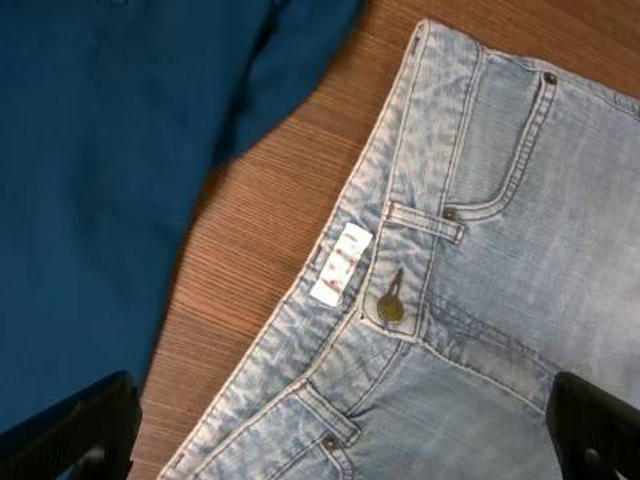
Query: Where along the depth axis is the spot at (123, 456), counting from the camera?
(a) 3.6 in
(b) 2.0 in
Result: a
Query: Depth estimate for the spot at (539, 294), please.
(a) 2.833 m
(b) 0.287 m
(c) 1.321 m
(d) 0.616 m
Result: b
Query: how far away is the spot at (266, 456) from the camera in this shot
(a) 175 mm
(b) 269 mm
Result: b
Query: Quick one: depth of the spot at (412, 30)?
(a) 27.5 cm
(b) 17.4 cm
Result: a
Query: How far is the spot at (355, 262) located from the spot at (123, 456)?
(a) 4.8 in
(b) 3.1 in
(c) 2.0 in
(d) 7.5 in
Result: d
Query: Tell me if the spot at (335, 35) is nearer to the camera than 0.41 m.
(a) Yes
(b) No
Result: a
